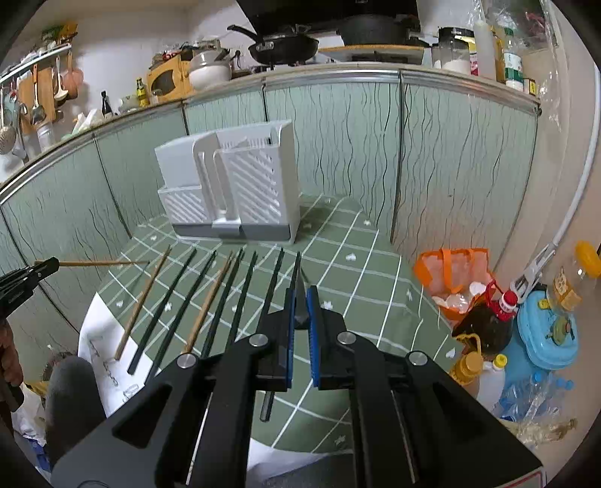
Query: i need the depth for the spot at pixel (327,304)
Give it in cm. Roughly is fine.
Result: The depth is 27 centimeters.
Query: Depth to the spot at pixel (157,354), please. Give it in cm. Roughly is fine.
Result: It's about 21 centimeters away.
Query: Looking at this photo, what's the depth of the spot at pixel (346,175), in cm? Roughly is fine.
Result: The camera is 71 centimeters from the spot at pixel (346,175).
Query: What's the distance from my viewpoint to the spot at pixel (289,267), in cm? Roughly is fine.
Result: About 33 centimeters.
